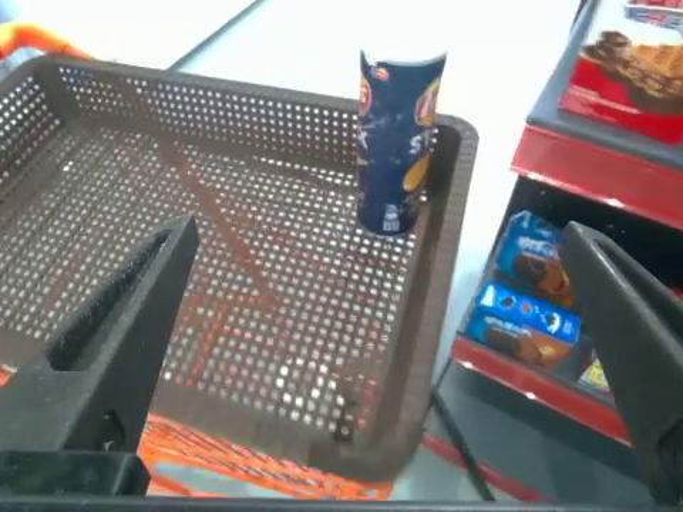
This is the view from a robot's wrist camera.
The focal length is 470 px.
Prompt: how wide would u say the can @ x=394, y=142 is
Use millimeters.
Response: About 64 millimeters across.

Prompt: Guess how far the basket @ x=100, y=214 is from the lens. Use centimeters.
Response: Depth: 51.5 centimeters.

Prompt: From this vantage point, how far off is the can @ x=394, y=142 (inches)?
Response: Approximately 14.9 inches.

